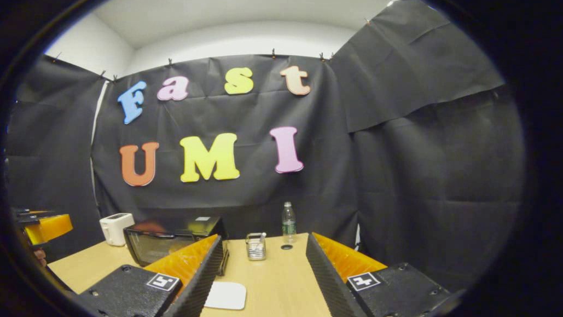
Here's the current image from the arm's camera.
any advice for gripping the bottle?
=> Close the jaws gently around its middle so it doesn't get crushed or tip over.
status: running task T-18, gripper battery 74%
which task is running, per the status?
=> T-18
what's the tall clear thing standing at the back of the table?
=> a plastic bottle
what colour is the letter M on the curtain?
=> yellow
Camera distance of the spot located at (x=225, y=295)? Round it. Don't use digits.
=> thirteen inches
